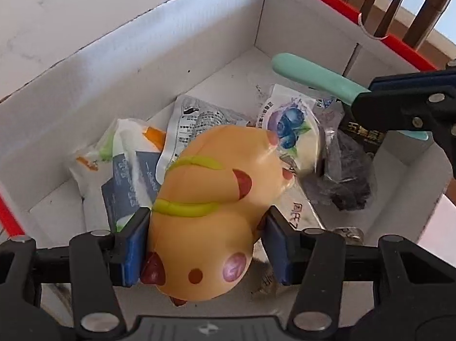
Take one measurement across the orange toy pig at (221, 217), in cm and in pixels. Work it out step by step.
Physical size ≈ 4.1 cm
Edge pixels: (162, 186), (258, 236)
Apparent size = √((258 − 162)² + (236 − 186)²) = 108 px
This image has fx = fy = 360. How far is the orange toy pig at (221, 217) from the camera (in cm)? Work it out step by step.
Depth = focal length × physical size ÷ apparent size = 360 × 4.1 ÷ 108 = 13.7 cm
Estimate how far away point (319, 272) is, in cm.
7.8
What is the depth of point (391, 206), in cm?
25.7
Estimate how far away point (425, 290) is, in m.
0.06
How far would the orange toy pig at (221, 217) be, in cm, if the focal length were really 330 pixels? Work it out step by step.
Depth = focal length × physical size ÷ apparent size = 330 × 4.1 ÷ 108 = 12.5 cm
